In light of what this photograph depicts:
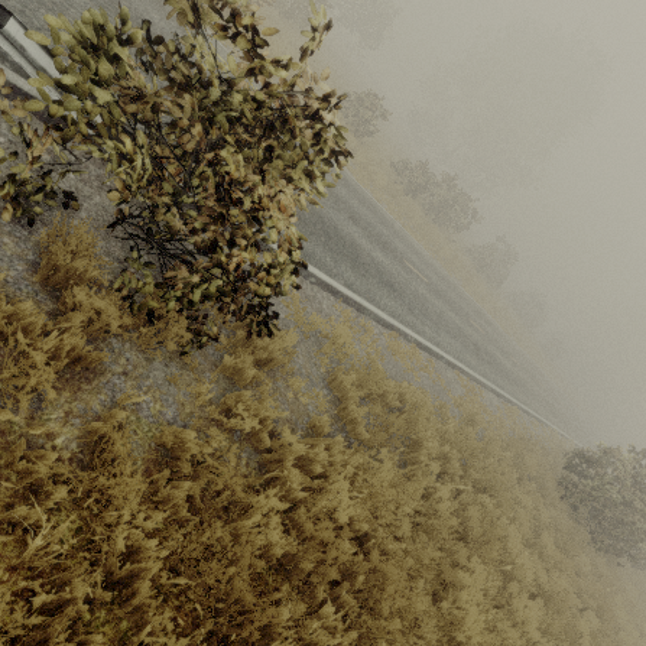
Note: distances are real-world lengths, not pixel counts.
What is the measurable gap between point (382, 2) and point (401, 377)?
1282 inches

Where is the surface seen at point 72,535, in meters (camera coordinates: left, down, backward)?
(1.70, 1.47, -3.30)

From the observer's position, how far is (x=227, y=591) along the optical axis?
3588mm

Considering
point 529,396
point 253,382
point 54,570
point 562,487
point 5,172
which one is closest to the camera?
point 54,570

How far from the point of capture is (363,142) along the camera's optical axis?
2238cm

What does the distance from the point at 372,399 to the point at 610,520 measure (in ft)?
43.1

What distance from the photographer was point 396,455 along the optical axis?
24.4ft

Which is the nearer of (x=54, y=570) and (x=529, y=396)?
(x=54, y=570)

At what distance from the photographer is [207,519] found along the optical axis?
153 inches

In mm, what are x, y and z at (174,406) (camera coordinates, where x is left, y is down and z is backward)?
(1363, 795, -4452)

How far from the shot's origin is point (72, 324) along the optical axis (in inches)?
149

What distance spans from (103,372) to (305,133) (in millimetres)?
2607

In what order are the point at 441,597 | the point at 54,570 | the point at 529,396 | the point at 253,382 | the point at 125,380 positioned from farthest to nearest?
the point at 529,396 > the point at 441,597 > the point at 253,382 > the point at 125,380 > the point at 54,570

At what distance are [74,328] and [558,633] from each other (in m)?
9.92

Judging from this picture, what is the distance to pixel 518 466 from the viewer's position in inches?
473

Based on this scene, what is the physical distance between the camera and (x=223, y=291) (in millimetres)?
3820

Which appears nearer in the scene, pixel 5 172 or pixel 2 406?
pixel 2 406

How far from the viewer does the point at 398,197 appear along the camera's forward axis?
22.5 m

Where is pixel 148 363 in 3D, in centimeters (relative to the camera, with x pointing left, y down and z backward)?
(160, 39, -449)

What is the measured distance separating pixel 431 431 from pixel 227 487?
4.51 m

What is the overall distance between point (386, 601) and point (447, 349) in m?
9.55

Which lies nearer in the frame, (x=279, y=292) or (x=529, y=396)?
(x=279, y=292)

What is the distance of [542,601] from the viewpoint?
8177mm
